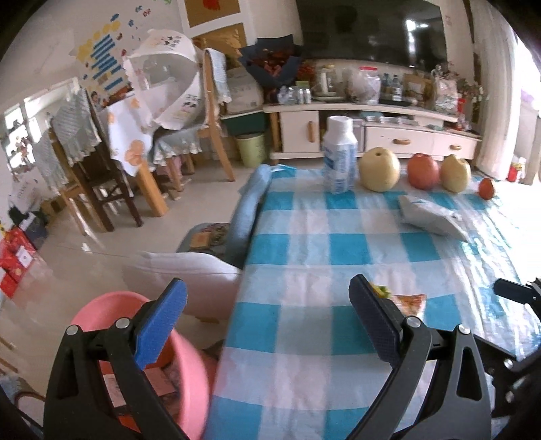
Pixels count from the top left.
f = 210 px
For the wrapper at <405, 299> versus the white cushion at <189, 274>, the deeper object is the white cushion.
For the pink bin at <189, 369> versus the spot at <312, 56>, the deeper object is the spot at <312, 56>.
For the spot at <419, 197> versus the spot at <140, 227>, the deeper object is the spot at <140, 227>.
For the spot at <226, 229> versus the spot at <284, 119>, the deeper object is the spot at <284, 119>.
